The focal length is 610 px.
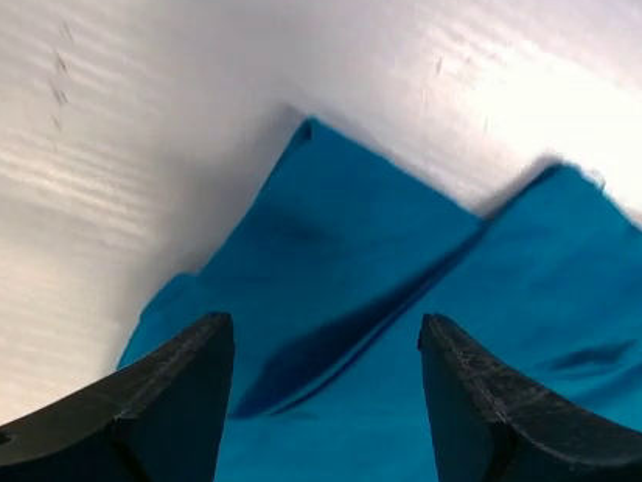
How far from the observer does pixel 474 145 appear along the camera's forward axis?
0.598ft

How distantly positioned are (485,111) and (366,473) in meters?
0.135

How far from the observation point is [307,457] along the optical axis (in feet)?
0.703

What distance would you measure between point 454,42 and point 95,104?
9.9cm

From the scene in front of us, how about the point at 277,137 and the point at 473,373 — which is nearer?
the point at 473,373

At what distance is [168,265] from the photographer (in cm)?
18.3

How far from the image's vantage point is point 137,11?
158 mm

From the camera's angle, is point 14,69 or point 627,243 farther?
point 627,243

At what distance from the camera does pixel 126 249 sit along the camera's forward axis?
18.0cm

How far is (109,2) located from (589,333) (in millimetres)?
181

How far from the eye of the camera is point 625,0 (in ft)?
0.566

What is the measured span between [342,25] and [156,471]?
0.122 metres

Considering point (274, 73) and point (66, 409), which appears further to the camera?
point (274, 73)

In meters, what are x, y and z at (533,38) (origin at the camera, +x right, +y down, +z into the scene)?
(0.061, -0.058, 0.173)

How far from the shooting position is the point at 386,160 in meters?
0.179

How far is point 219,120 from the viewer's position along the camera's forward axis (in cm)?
17.0

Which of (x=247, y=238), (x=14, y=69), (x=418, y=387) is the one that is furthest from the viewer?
(x=418, y=387)

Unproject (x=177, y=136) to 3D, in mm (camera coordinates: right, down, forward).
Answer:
(-39, -29, 170)

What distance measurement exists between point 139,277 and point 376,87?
0.089 m

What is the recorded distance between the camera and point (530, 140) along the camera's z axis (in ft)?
0.604

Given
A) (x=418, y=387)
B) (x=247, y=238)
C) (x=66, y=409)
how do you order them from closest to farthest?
(x=66, y=409) → (x=247, y=238) → (x=418, y=387)

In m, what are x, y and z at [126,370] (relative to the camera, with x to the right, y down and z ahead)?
(-0.033, 0.022, 0.106)
